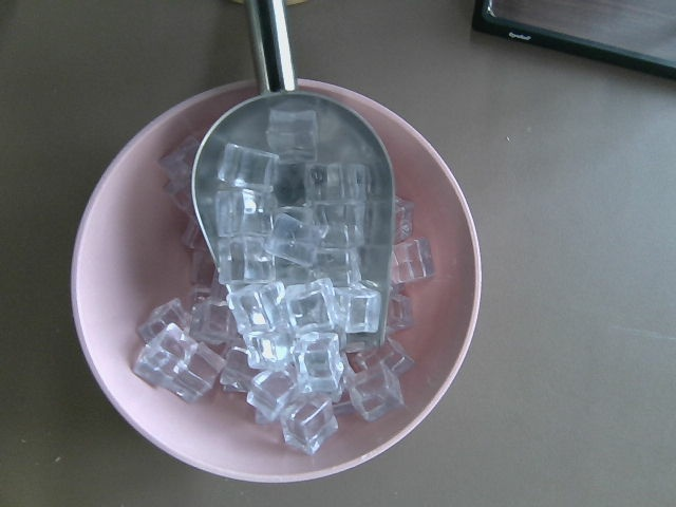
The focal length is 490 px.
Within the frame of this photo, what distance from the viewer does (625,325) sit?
1.211 feet

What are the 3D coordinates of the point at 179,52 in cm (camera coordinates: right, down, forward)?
(-10.8, -13.5, 32.9)

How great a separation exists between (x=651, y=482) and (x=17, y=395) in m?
0.457

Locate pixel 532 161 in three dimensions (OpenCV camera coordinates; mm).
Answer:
(143, -67, 361)

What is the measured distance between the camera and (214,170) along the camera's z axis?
0.244 meters

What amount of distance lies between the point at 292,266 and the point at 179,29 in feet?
0.639

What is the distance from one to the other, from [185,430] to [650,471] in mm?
347

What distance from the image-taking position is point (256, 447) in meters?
0.261

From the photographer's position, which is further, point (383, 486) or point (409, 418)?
point (383, 486)

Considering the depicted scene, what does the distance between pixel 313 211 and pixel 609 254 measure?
24.7 centimetres

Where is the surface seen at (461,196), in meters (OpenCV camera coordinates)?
(0.063, -0.028, 0.251)

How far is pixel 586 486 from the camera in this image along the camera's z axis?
36.4 cm

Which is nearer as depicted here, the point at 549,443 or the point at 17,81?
the point at 17,81

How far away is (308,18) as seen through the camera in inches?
13.41

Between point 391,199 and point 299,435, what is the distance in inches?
5.25

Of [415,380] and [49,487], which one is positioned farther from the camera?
[49,487]

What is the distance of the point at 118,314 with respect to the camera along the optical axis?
0.259 meters

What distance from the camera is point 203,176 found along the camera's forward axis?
0.240 meters

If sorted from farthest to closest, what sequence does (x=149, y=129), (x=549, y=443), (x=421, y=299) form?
(x=549, y=443) > (x=421, y=299) > (x=149, y=129)

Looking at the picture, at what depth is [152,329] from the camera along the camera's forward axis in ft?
0.888

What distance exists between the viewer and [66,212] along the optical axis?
12.55 inches

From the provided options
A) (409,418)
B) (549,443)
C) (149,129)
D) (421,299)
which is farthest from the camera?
(549,443)

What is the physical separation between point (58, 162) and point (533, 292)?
34.1cm
